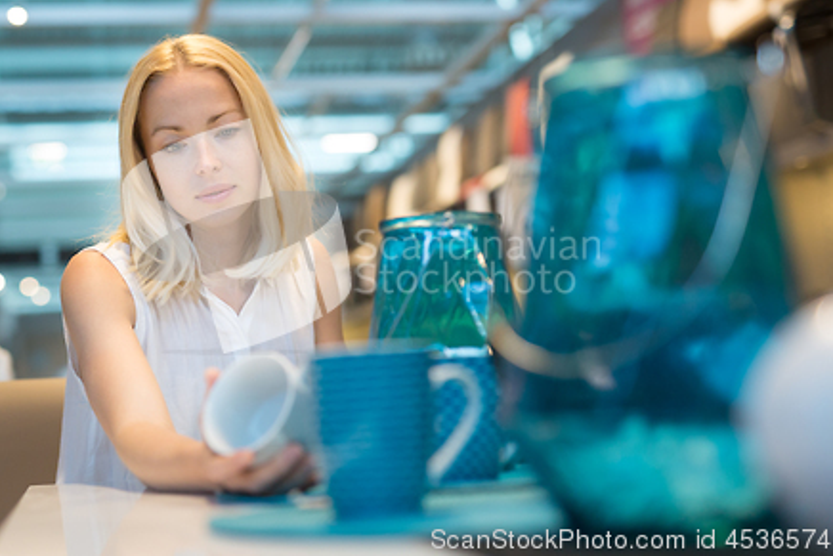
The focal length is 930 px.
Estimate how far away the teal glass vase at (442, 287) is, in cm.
65.3
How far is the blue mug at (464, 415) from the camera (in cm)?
61.9
